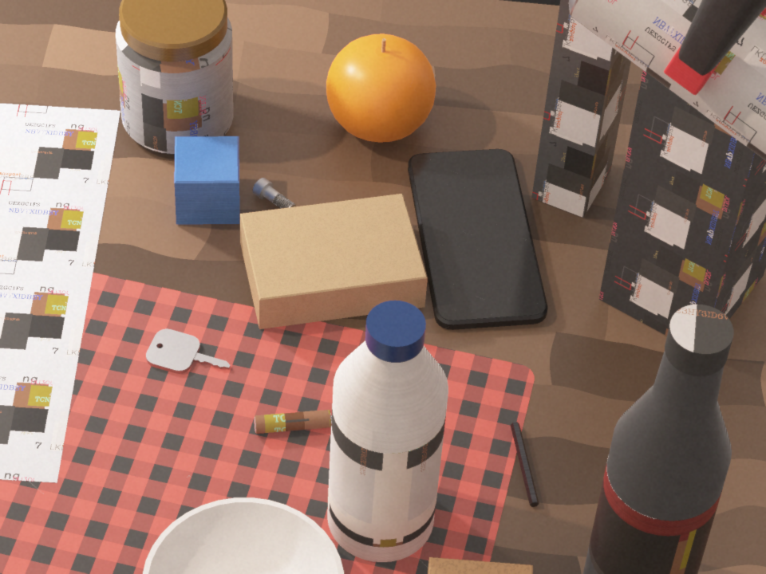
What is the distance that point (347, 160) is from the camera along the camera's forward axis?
53.98 inches

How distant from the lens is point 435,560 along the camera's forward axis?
1.11 metres

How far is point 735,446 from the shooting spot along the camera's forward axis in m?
1.24

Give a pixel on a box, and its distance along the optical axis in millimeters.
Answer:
(331,260), 1277 millimeters

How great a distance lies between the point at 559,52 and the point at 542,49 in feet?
0.63

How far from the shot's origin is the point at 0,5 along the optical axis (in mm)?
1451

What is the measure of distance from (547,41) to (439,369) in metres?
0.42

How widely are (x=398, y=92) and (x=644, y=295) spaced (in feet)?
0.67

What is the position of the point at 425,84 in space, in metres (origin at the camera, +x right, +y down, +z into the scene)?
(0.027, -0.129, 1.349)

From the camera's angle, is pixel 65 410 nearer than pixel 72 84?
Yes

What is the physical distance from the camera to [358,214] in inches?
51.24

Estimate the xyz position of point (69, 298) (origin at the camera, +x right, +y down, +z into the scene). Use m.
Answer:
(-0.191, 0.007, 1.285)

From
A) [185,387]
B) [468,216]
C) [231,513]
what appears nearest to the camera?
[231,513]

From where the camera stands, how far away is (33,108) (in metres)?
1.39

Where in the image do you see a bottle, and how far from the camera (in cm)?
[668, 458], 103.5 cm

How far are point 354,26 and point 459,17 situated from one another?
0.243ft

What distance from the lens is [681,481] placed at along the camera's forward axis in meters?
1.04

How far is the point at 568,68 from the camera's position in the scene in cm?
126.2

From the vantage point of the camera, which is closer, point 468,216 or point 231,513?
point 231,513
